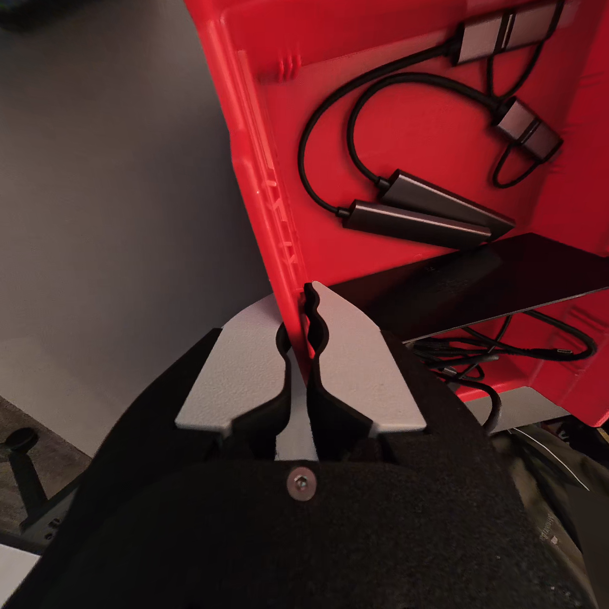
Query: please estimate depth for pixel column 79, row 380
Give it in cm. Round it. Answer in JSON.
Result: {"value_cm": 23}
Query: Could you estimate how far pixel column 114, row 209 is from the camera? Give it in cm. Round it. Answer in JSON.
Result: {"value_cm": 15}
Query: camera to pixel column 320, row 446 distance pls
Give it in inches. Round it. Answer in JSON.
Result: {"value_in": 11}
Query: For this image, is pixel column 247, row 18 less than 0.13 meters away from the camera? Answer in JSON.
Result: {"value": true}
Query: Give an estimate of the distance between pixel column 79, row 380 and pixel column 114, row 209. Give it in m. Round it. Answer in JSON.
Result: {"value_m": 0.17}
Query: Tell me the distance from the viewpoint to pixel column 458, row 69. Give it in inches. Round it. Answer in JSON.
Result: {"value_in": 5}
